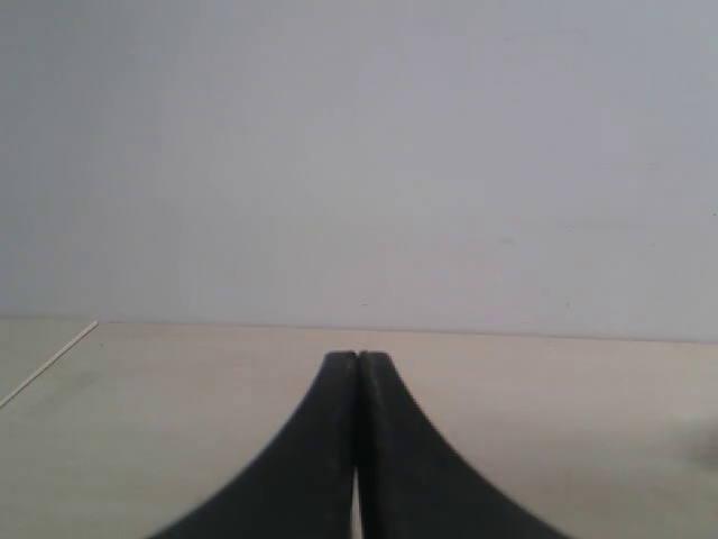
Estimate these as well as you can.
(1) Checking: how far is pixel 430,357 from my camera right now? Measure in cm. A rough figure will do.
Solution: Depth: 64 cm.
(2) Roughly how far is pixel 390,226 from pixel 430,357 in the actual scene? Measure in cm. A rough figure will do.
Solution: Straight line: 16 cm.
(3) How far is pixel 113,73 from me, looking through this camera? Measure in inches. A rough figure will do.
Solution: About 24 in from the camera.
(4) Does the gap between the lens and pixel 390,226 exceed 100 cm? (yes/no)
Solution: no
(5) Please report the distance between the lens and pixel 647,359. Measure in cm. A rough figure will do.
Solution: About 64 cm from the camera.
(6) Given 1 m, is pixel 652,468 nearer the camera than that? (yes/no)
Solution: yes
